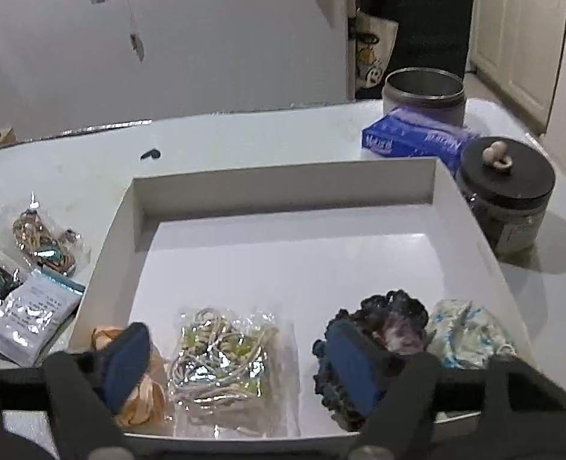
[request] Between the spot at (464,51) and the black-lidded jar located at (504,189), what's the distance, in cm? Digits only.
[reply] 112.7
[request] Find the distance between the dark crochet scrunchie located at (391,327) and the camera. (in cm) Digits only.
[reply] 27.4
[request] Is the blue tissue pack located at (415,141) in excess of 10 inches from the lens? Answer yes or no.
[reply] yes
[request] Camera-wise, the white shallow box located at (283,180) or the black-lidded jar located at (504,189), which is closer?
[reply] black-lidded jar
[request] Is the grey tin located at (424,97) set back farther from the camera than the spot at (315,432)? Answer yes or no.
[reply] yes
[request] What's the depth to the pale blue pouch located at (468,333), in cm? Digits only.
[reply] 28.2
